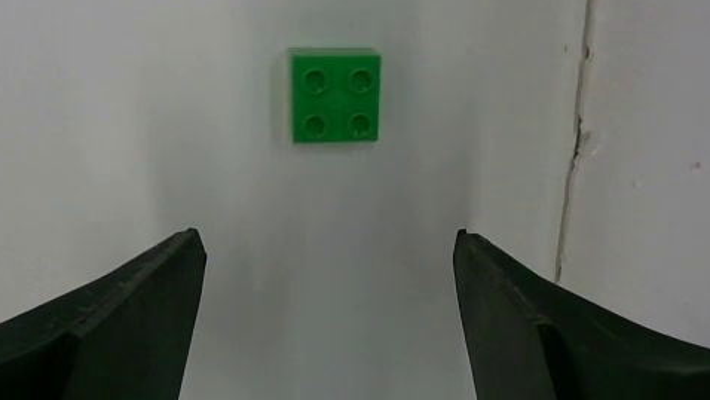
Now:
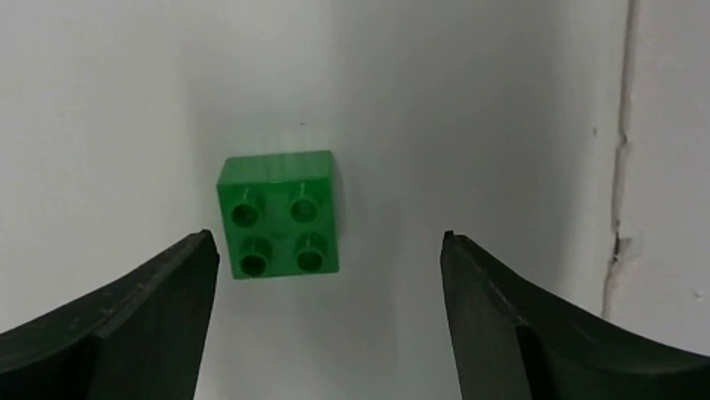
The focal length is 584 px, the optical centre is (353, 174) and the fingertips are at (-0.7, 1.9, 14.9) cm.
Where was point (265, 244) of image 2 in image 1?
[326, 108]
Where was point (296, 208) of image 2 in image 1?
[355, 78]
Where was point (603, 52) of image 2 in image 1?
out of view
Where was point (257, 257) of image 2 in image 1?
[319, 119]
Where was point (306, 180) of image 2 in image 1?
[363, 57]
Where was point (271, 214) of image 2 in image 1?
[334, 82]
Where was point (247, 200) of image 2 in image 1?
[316, 67]
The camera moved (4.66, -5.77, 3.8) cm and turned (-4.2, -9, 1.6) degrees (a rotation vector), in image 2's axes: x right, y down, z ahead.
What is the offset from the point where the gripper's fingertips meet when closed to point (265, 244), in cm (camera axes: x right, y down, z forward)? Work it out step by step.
Match in image 1: (326, 108)
Lens distortion: small
With the camera's turn undone = (326, 108) rotated by (4.2, 9, -1.6) degrees = (416, 63)
Disparity in y = 63 - 244 = -181 px
Pixels from centre = 63 - 174 = -111 px
Depth = (focal length * move down - pixels from centre * move ahead) / disparity = (584 * (-5.77) - (-111) * 3.8) / (-181) = (-3369.68 - (-421.8)) / (-181) = -2947.88 / (-181) = 16.3 cm
Right of the camera = (x - centre x) * depth / focal length = (265 - 353) * 16.3 / 584 = -2.5 cm
Down from the camera = (y - centre y) * depth / focal length = (244 - 174) * 16.3 / 584 = 2.0 cm
From the fingertips = (right, down, depth) - fingertips = (-2.5, 2.0, 16.3) - (-0.7, 1.9, 14.9) = (-1.8, 0.1, 1.4) cm
Between the fingers? maybe
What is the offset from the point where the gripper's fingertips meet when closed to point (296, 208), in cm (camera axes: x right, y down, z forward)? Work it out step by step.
Match in image 1: (355, 78)
Lens distortion: small
With the camera's turn undone = (355, 78) rotated by (4.2, 9, -1.6) degrees = (445, 30)
Disparity in y = 30 - 208 = -178 px
Pixels from centre = 30 - 174 = -144 px
Depth = (focal length * move down - pixels from centre * move ahead) / disparity = (584 * (-5.77) - (-144) * 3.8) / (-178) = (-3369.68 - (-547.2)) / (-178) = -2822.48 / (-178) = 15.9 cm
Right of the camera = (x - centre x) * depth / focal length = (296 - 353) * 15.9 / 584 = -1.6 cm
Down from the camera = (y - centre y) * depth / focal length = (208 - 174) * 15.9 / 584 = 0.9 cm
From the fingertips = (right, down, depth) - fingertips = (-1.6, 0.9, 15.9) - (-0.7, 1.9, 14.9) = (-0.9, -1.0, 1.0) cm
Between the fingers? maybe
